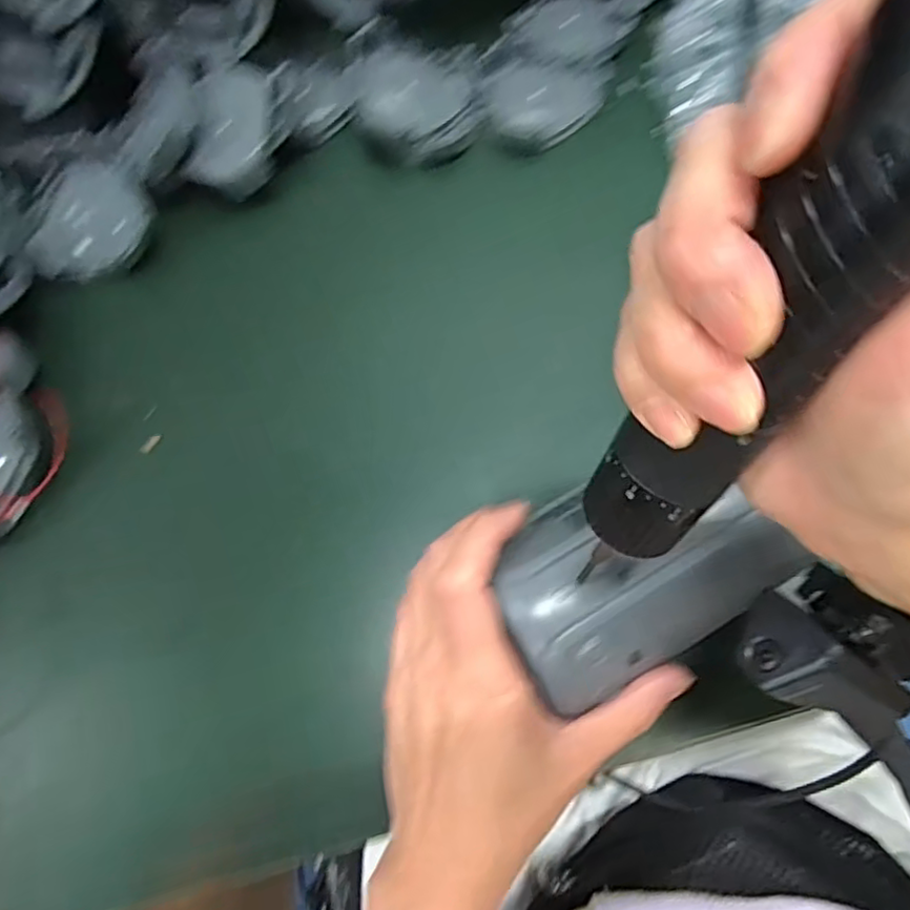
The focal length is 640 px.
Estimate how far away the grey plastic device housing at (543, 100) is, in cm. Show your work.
Endpoints: (481, 100), (605, 100)
Actual size ≈ 8.2 cm
Size in pixels = 605 - 481 = 124 px
Distance = focal length · actual size / size in pixels = 640 · 8.2 / 124 = 42.3 cm
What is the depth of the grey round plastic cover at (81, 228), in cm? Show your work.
Endpoints: (29, 218), (153, 218)
Actual size ≈ 7.7 cm
Size in pixels = 153 - 29 = 124 px
Distance = focal length · actual size / size in pixels = 640 · 7.7 / 124 = 39.7 cm
